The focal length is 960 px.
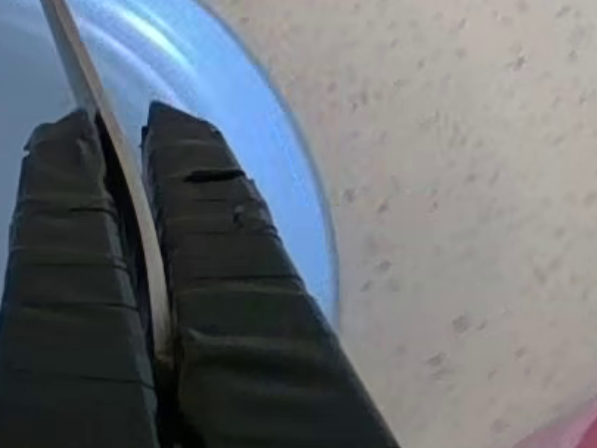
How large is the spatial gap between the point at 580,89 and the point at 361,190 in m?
0.086

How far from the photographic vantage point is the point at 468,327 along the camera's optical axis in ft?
0.885

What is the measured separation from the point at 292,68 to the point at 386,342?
0.278ft

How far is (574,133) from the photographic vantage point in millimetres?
313

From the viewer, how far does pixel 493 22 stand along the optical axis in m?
0.323

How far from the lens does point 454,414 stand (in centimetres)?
25.7

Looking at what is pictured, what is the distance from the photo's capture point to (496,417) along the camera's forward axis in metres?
0.261

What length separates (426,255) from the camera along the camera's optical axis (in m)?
0.276

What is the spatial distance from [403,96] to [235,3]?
5.7 centimetres

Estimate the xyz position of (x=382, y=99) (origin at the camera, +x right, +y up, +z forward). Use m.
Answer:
(0.023, 0.037, 0.295)

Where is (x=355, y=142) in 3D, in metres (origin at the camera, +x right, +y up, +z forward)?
(0.015, 0.023, 0.285)

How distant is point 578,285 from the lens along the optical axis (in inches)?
11.34

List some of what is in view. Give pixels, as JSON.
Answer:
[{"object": "fork", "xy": [56, 12]}]

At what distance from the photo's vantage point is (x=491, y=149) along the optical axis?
0.300m

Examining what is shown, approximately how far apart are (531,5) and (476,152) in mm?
64
